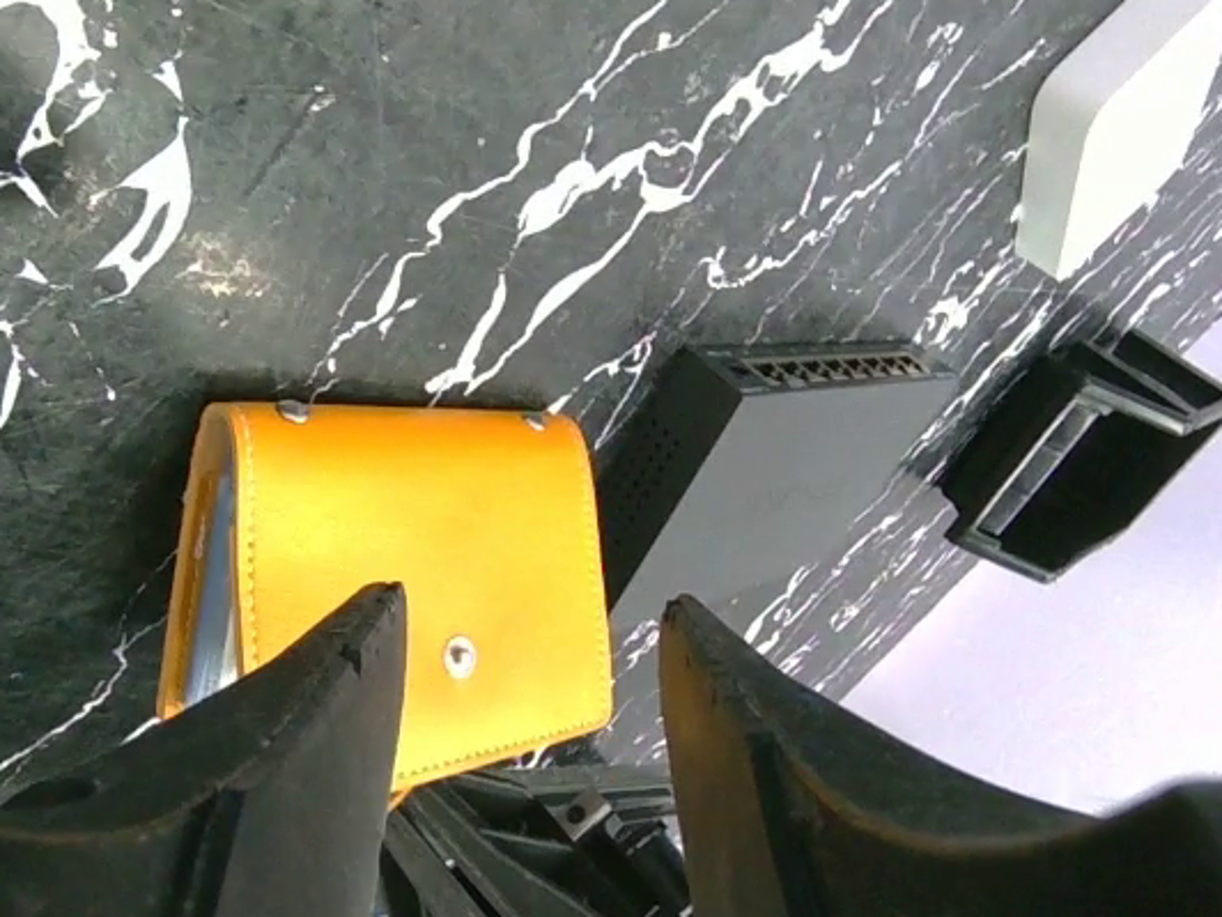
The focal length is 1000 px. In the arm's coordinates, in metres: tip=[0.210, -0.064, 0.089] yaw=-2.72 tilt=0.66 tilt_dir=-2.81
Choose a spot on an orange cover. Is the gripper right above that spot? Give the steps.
Orange cover: at (428, 497)
Where the gripper would land: (273, 313)
Offset right in the picture ~ 0.014 m
Offset up in the picture ~ -0.045 m
Picture right, in the arm's axes = (cos(yaw), sin(yaw)) = (cos(-2.72), sin(-2.72)) = (-0.912, -0.409)
Picture up, in the arm's axes = (-sin(yaw), cos(yaw)) = (0.409, -0.912)
Move = offset right * picture right + offset up * picture up = 0.014 * (-0.912, -0.409) + (-0.045) * (0.409, -0.912) = (-0.031, 0.035) m
New position = tip + move = (0.210, -0.064) + (-0.031, 0.035) = (0.179, -0.029) m
Distance to move = sqrt((-0.031)**2 + 0.035**2) = 0.047 m
Lined up (within 0.02 m)? 0.047 >= 0.02, so no
